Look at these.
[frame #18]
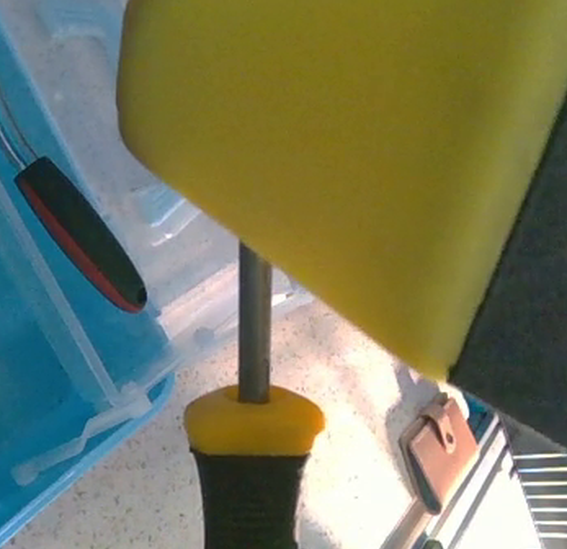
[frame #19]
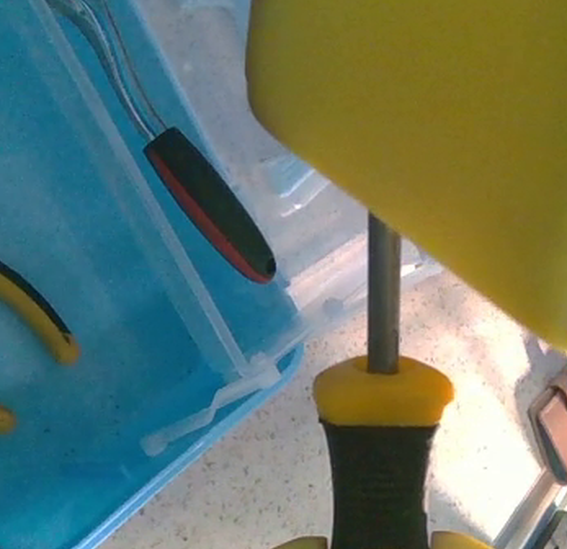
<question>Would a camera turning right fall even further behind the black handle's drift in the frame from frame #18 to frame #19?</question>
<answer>No.</answer>
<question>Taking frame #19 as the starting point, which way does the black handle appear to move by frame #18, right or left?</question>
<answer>Left.</answer>
